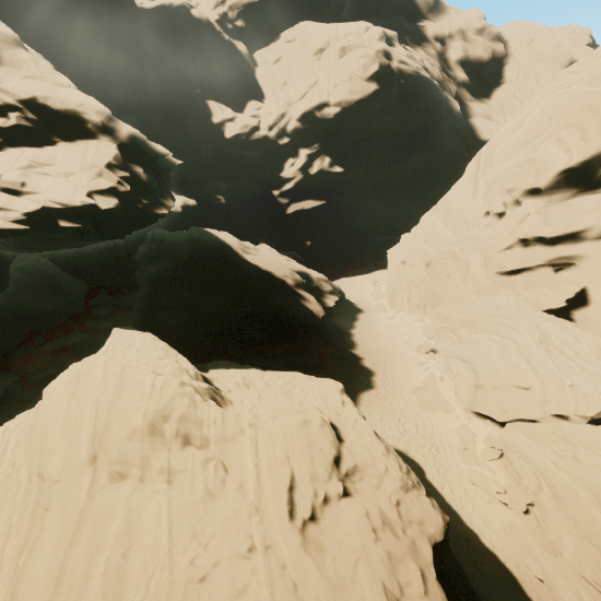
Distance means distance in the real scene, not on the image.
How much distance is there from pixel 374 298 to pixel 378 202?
29.1 meters

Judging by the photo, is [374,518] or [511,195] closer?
[374,518]

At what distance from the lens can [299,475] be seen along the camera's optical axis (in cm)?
1178

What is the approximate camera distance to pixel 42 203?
16.9m

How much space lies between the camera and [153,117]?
56.6 m

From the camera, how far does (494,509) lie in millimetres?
18184

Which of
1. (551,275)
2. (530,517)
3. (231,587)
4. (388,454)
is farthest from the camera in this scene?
(551,275)

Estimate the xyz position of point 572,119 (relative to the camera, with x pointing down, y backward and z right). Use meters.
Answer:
(-12.96, -25.94, 19.43)

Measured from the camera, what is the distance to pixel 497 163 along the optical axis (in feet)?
108

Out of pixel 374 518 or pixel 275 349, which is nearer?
pixel 374 518

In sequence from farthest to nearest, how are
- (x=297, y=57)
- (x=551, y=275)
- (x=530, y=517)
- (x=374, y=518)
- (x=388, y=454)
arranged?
1. (x=297, y=57)
2. (x=551, y=275)
3. (x=530, y=517)
4. (x=388, y=454)
5. (x=374, y=518)

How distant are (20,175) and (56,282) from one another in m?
20.4

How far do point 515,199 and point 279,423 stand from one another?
1119 inches

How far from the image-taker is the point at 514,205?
99.6 ft

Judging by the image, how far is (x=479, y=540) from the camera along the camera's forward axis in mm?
17017

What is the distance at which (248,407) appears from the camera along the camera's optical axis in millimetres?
14736

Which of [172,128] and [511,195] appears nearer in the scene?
[511,195]

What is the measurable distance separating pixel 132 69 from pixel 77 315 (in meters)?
45.4

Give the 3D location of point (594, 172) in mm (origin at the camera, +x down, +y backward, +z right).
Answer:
(-9016, -25462, 20670)

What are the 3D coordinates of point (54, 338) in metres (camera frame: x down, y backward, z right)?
(3.51, -31.54, -22.85)

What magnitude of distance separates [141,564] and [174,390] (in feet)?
17.5

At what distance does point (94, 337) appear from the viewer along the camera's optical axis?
3522 centimetres

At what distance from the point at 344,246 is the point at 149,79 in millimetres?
43889
